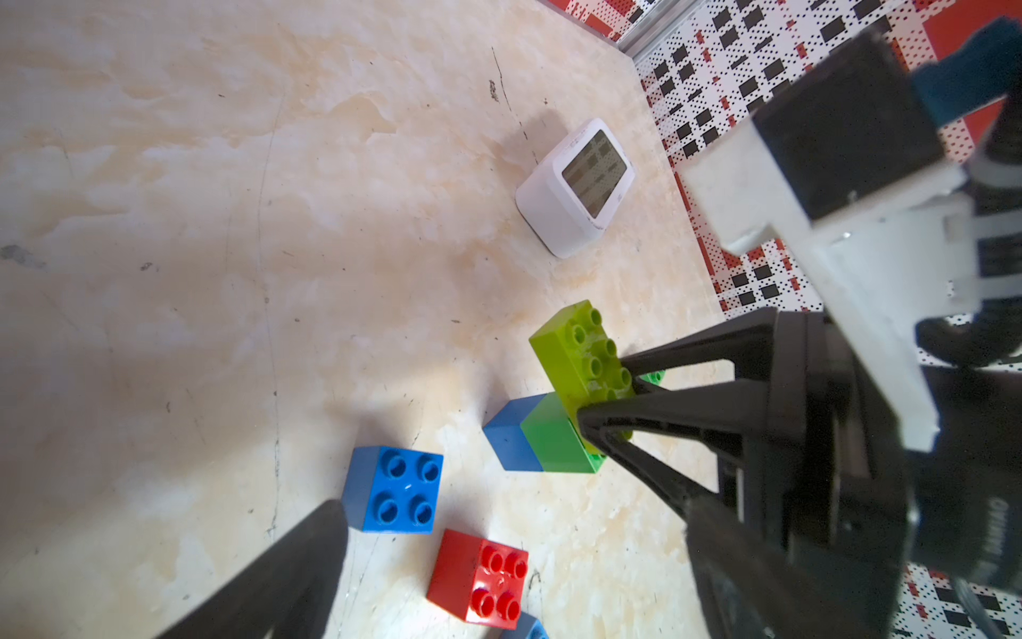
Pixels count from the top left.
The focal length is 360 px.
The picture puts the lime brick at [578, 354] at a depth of 16 cm.
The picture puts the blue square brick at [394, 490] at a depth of 15 cm.
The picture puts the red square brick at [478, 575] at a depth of 17 cm.
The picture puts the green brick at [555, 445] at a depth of 20 cm.
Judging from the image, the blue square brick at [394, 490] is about 5 cm long.
